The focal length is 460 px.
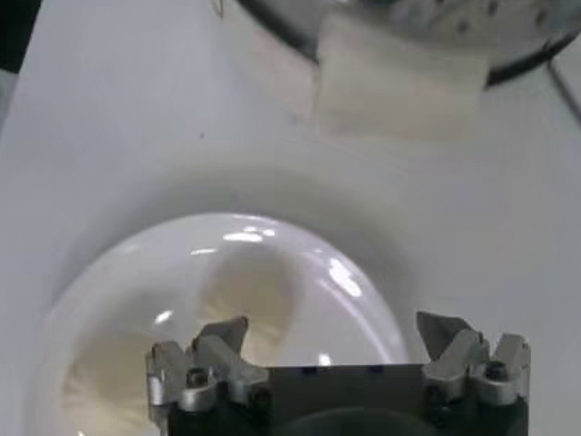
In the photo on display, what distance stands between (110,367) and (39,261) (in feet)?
0.357

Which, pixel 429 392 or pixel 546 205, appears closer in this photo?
pixel 429 392

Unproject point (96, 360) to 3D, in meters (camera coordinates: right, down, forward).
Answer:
(-0.154, 0.114, 0.375)

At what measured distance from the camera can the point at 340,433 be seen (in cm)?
12.8

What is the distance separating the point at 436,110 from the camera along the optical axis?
22.7cm

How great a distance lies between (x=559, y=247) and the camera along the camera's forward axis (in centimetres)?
42.8

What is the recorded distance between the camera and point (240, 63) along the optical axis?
42.1 cm

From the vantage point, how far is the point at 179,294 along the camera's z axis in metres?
0.395

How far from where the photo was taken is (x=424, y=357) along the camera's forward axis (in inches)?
16.26

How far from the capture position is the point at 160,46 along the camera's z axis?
41.7cm

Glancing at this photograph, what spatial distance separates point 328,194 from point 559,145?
237 mm

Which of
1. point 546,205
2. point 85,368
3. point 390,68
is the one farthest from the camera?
point 546,205

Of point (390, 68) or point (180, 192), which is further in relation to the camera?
point (180, 192)

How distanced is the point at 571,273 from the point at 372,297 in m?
0.208

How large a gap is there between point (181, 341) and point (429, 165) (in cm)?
27.4

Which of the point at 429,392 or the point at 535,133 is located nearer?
the point at 429,392

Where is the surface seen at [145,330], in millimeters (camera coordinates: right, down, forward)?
(-121, 95, 392)

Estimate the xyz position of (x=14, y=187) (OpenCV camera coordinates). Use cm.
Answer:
(-23.0, -2.6, 39.9)

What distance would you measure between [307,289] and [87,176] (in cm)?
21.2

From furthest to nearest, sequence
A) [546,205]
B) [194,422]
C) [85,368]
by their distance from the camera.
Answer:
[546,205] > [85,368] > [194,422]

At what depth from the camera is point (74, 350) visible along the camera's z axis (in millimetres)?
378

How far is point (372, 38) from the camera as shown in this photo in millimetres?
212
